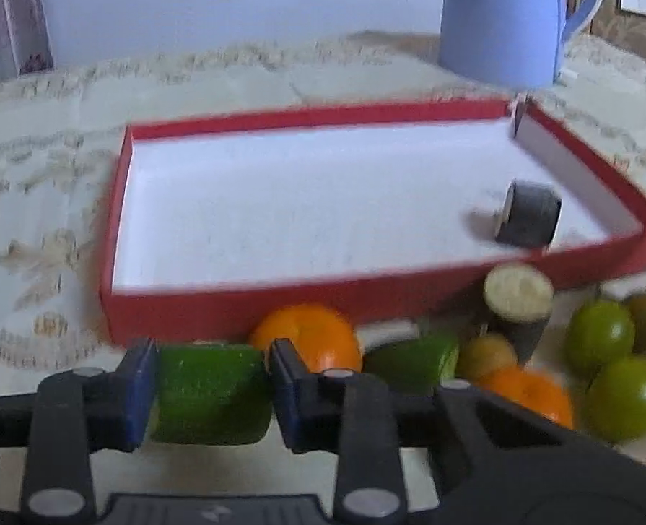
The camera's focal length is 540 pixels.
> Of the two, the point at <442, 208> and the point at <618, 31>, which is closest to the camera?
the point at <442, 208>
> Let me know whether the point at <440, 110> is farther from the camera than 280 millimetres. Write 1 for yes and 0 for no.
1
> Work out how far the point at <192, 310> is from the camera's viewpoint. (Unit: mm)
around 220 millimetres
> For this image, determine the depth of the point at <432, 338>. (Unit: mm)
around 211 millimetres
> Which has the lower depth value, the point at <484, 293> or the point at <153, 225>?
the point at <484, 293>
